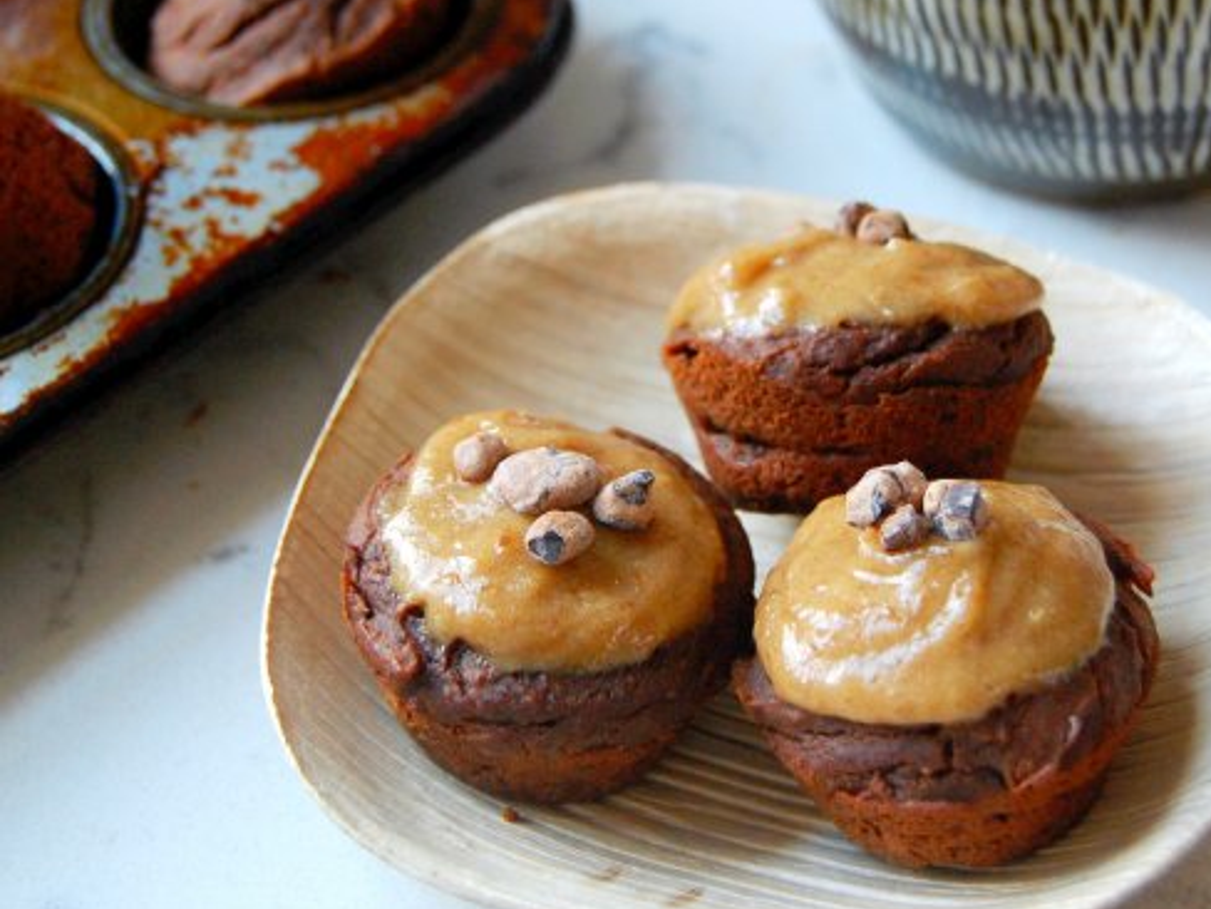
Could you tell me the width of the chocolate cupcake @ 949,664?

Probably around 59 mm.

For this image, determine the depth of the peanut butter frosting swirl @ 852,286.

It's 441 mm away.

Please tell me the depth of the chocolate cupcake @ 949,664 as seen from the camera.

The depth is 389 mm.

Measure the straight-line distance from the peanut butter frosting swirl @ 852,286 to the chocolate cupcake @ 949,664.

Best guess: 75 mm.

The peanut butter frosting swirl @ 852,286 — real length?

Looks like 57 mm.

